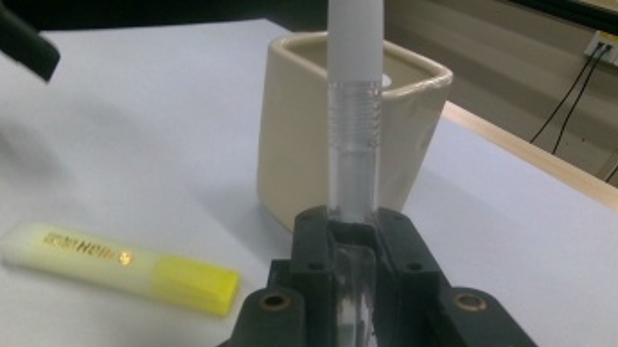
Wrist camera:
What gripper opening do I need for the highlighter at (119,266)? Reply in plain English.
The highlighter at (119,266) measures 2.2 cm across.
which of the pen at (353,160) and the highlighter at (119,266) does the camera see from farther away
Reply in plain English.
Seen from the camera, of the pen at (353,160) and the highlighter at (119,266) the further one is the highlighter.
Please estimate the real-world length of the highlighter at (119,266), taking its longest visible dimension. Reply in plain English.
At full length, the highlighter at (119,266) measures close to 11.9 cm.
